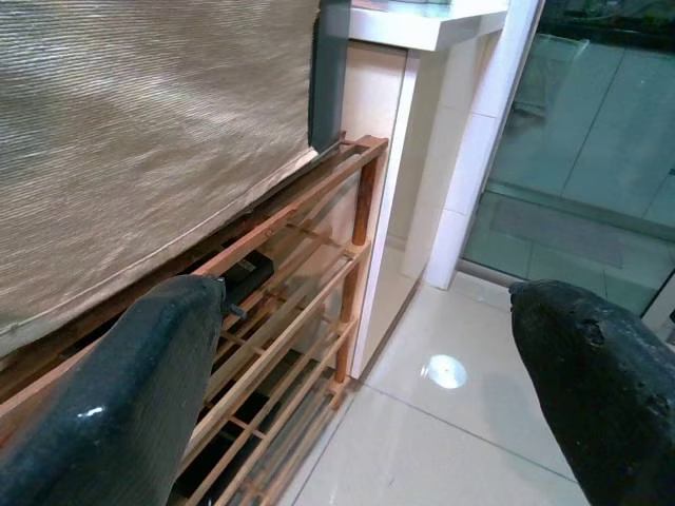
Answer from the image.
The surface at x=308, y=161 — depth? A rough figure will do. 44 cm.
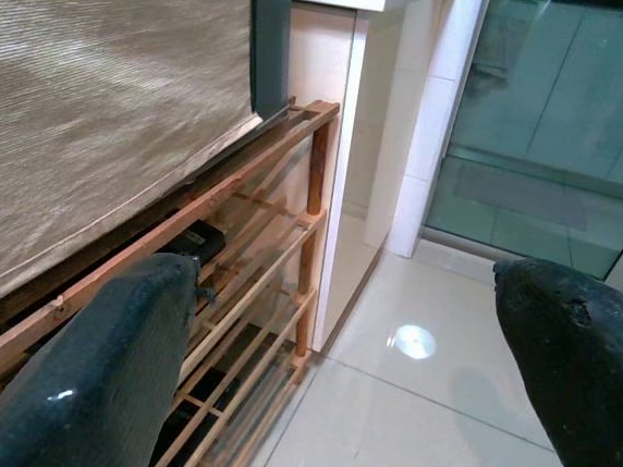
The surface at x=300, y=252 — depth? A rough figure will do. 76 cm.
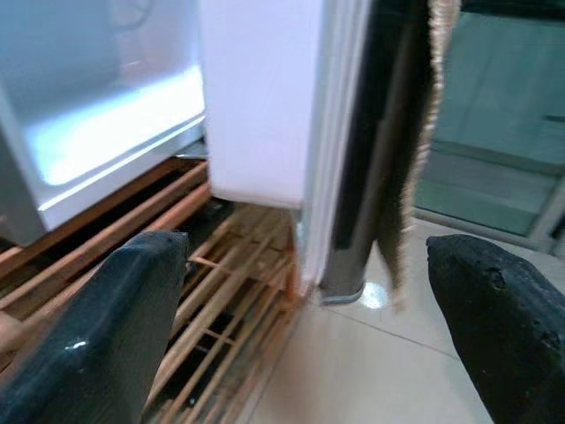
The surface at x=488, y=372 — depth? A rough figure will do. 8 cm.
